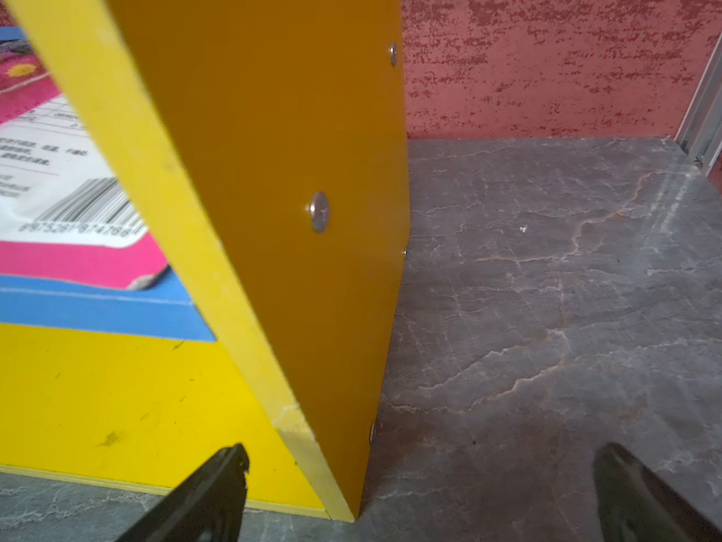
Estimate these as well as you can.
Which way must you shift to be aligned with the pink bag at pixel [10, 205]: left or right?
From what I can see, left.
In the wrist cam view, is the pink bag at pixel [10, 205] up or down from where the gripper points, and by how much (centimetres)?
Jog 5.8 cm up.
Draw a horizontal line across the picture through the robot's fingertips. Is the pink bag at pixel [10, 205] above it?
Yes.
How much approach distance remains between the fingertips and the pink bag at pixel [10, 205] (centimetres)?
2.3 cm ahead.
